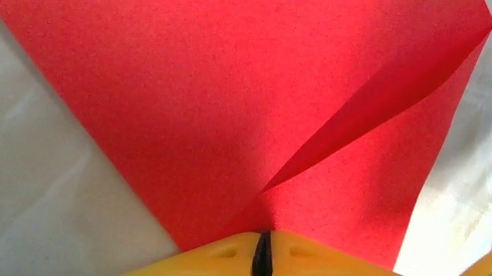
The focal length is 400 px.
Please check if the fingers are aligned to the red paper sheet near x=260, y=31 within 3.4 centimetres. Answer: No.
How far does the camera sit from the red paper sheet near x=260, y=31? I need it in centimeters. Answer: 7.3 centimetres.
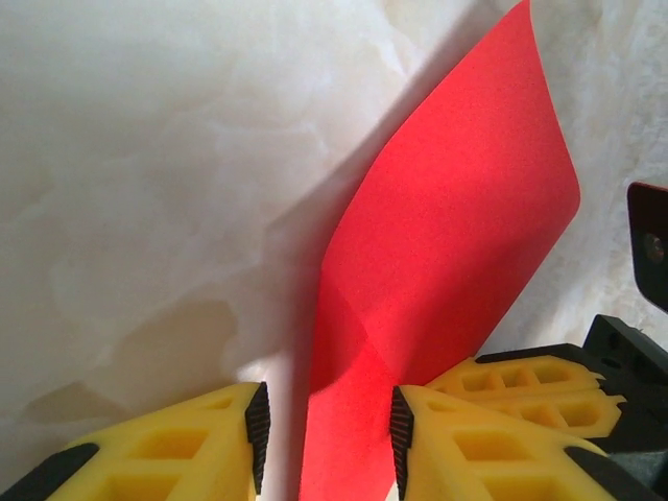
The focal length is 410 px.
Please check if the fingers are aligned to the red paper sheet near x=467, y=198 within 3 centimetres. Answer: No.
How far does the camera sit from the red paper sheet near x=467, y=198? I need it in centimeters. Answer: 13.4 centimetres.
